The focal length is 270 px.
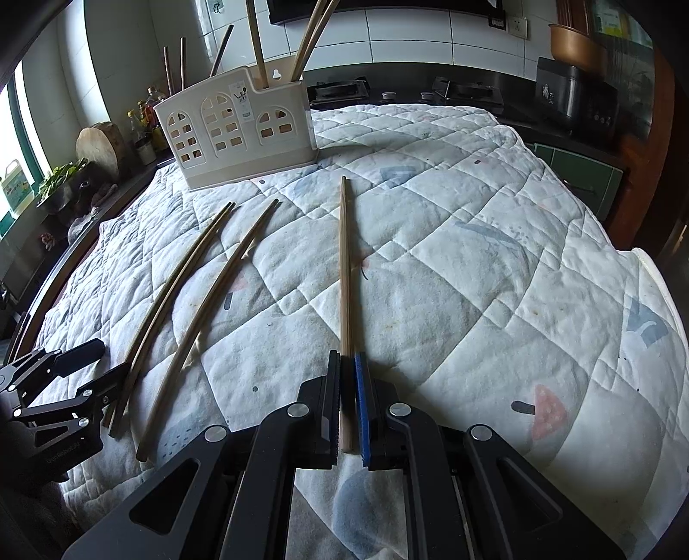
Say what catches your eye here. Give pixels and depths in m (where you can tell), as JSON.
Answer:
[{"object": "single chopstick", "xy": [210, 302], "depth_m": 0.166}, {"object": "stove", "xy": [465, 93], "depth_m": 0.587}, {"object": "cream utensil holder", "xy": [235, 129], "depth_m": 0.249}, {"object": "white quilted cloth", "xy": [474, 280], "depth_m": 0.152}, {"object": "black appliance", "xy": [573, 101]}]

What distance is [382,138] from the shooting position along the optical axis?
330 millimetres

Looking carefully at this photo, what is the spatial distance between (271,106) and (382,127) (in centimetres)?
20.6

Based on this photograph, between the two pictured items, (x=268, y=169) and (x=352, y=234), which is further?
(x=268, y=169)

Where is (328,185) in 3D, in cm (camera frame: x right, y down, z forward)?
(-1.5, -10.7, 25.0)

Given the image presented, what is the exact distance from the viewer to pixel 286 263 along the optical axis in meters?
0.18

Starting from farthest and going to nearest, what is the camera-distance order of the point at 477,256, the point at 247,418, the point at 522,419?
the point at 477,256
the point at 247,418
the point at 522,419

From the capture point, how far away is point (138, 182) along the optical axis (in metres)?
0.60

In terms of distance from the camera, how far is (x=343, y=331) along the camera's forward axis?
0.14 m

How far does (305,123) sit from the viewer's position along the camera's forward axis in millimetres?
259

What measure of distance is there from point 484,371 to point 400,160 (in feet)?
0.81

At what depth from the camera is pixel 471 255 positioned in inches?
6.49

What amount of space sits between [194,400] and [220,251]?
12.9cm

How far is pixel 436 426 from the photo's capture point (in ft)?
0.23

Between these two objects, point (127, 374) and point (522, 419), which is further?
point (127, 374)

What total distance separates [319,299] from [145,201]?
0.43m

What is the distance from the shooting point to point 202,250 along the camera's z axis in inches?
8.27

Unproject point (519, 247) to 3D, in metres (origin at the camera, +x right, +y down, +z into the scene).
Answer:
(0.130, -0.034, 0.164)
